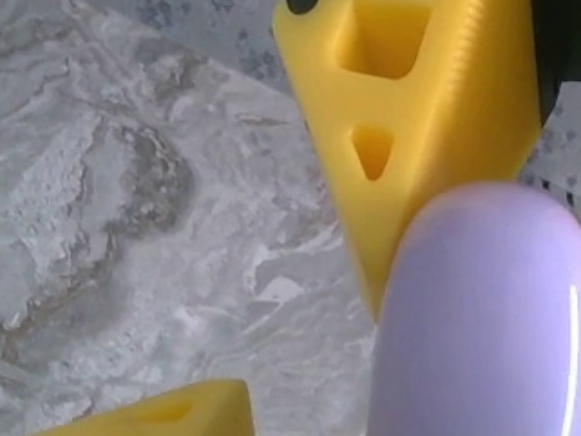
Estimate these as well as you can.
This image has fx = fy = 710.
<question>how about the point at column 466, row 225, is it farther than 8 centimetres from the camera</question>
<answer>no</answer>
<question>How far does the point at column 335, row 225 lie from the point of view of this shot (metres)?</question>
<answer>0.558 metres</answer>
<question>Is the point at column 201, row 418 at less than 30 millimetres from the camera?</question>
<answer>no</answer>
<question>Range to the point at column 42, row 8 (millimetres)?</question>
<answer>620 millimetres</answer>
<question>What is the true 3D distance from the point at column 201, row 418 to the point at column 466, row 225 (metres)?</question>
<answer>0.036 metres</answer>
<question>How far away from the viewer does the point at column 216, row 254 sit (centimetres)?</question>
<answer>49.3 centimetres</answer>
